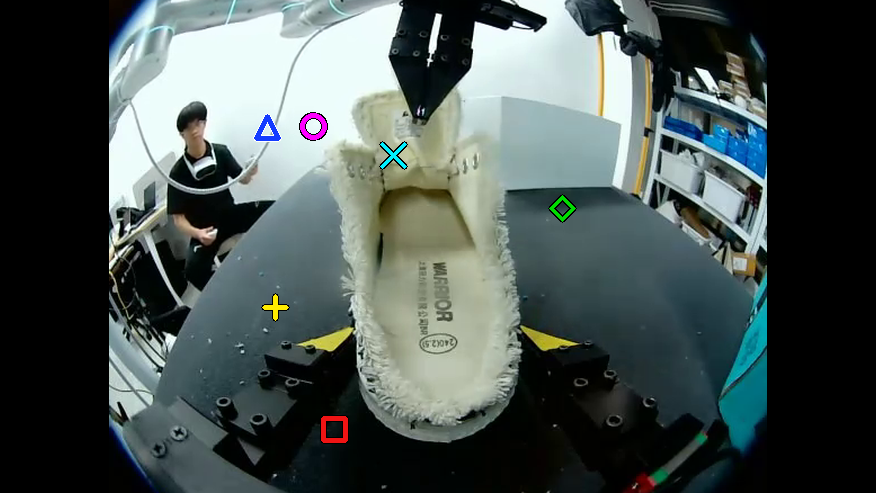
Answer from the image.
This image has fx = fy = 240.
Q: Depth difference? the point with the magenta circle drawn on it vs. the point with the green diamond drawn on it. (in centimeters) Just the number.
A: 95.4
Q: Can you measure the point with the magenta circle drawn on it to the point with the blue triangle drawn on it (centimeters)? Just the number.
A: 35.8
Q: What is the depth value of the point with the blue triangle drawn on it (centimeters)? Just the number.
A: 114.3
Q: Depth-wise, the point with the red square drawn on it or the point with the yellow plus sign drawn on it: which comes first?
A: point with the red square drawn on it
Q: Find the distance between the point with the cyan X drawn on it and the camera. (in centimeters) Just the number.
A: 17.3
